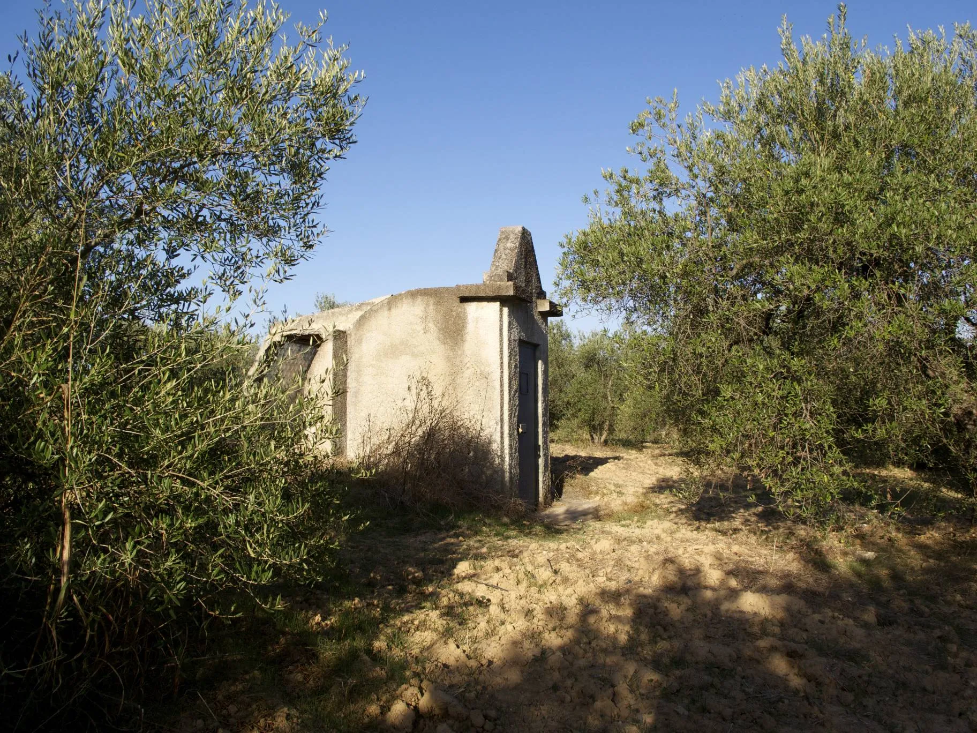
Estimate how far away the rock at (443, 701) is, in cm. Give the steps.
Edges: (425, 688), (468, 715)
Actual size ≈ 29.5 cm
Size in the image = sqrt((468 - 425)^2 + (715 - 688)^2) = 51 px
Focal length ≈ 680 px
Depth = focal length * actual size / size in the image = 680 * 29.5 / 51 = 393.3 cm
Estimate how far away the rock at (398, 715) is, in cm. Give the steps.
Edges: (399, 699), (399, 731)
Actual size ≈ 17.9 cm
Size in the image = 731 - 699 = 32 px
Depth = focal length * actual size / size in the image = 680 * 17.9 / 32 = 380.4 cm
